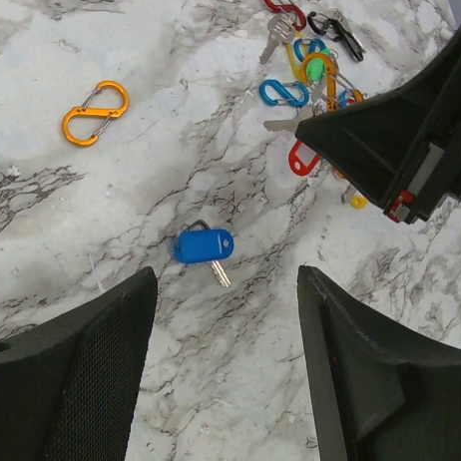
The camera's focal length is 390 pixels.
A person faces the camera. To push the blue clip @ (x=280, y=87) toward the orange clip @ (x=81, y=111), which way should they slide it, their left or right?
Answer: right
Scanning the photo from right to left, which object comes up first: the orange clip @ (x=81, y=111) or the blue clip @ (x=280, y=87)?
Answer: the blue clip
